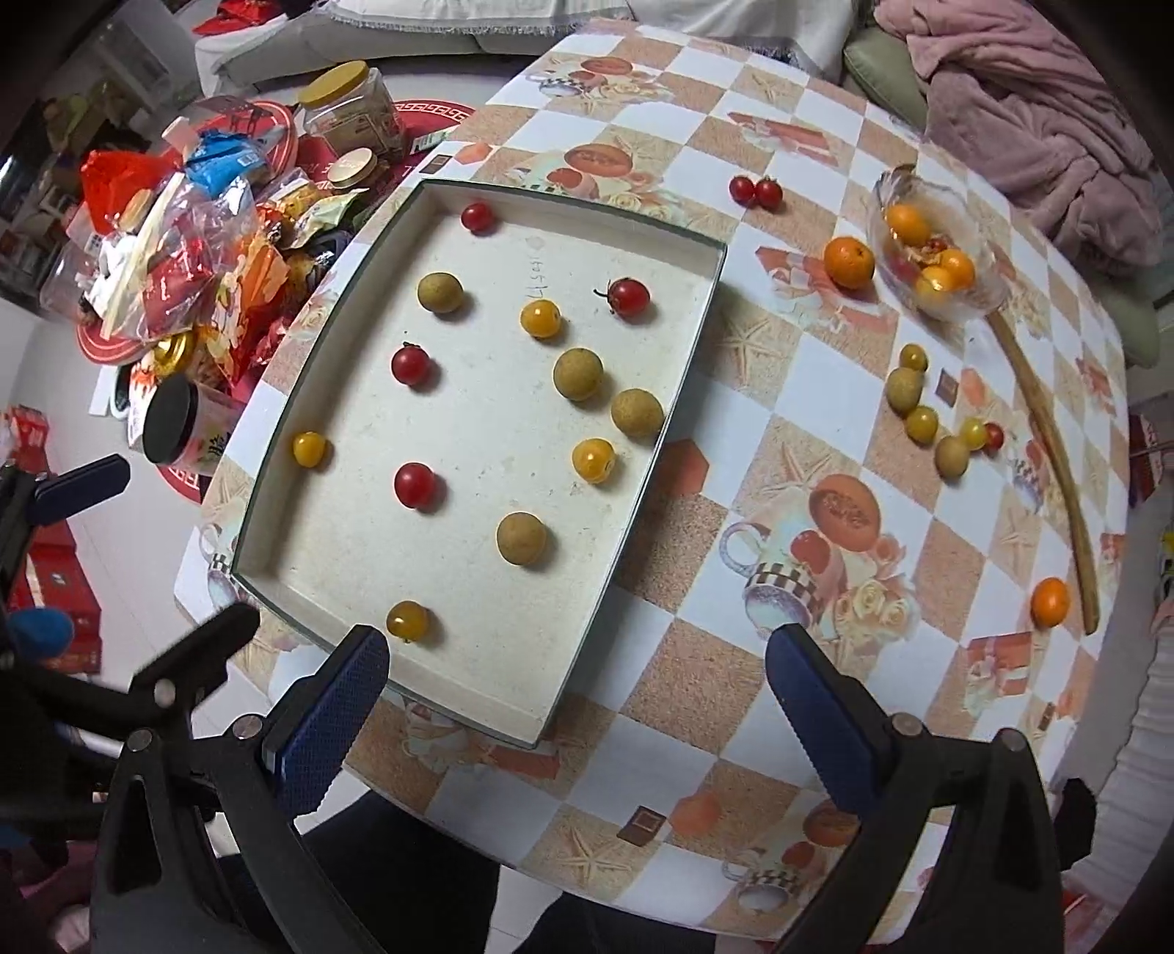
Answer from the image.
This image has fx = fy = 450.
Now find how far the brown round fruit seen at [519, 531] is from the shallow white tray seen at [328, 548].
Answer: 12.6 cm
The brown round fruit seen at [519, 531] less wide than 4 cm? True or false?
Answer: true
